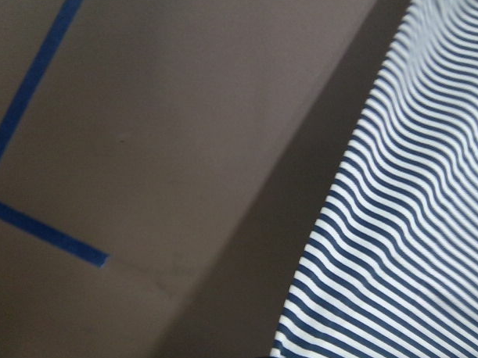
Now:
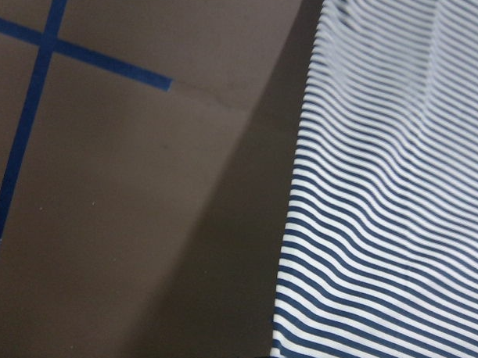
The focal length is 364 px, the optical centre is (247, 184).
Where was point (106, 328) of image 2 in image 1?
out of view
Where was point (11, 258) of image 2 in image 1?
out of view
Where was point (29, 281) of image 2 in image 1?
out of view
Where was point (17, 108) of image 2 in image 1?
out of view
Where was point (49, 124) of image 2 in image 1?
out of view
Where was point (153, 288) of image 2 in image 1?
out of view
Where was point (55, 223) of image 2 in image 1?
out of view
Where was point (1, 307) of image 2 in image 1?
out of view
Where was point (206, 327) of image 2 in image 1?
out of view
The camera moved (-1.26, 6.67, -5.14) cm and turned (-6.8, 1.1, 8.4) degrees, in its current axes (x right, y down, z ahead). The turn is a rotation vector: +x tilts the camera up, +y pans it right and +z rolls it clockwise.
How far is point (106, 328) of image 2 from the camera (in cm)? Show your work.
Match in image 1: out of view, so can't triangulate
Estimated depth ≈ 29.4 cm
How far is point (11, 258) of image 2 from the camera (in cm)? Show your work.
Match in image 1: out of view, so can't triangulate
Estimated depth ≈ 28.3 cm
